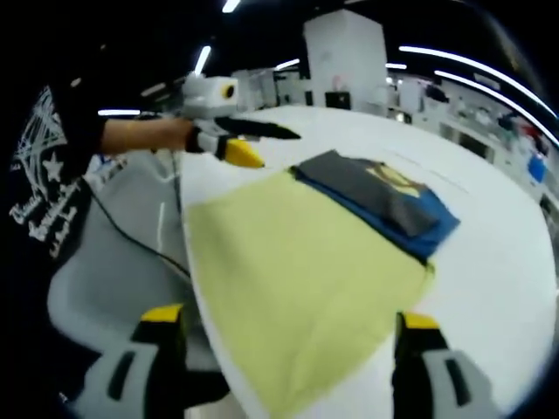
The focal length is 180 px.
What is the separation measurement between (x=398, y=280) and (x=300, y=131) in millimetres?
680

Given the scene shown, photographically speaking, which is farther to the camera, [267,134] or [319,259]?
[267,134]

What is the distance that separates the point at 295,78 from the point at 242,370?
5726 millimetres

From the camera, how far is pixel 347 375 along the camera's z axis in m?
0.11

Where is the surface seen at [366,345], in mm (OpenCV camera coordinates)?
(74, 112, 132)

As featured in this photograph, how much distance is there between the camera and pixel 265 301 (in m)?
0.18

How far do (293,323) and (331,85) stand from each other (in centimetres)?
314.5

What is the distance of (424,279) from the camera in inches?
6.56

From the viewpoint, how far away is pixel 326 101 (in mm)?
2247

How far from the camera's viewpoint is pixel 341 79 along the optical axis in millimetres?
1996

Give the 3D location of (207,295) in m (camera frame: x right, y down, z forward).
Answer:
(-0.095, 0.085, 0.195)

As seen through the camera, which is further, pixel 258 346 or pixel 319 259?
pixel 319 259

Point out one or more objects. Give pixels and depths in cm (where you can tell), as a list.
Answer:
- black printed shirt (44, 201)
- garment (384, 196): 28.2 cm
- grey chair (106, 288)
- black cable (138, 243)

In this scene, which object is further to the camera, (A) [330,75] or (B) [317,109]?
(A) [330,75]

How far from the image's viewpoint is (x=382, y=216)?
249 millimetres

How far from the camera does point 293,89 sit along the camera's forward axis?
4.22 meters

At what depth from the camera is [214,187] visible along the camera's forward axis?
15.75 inches

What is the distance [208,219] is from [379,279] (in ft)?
0.93
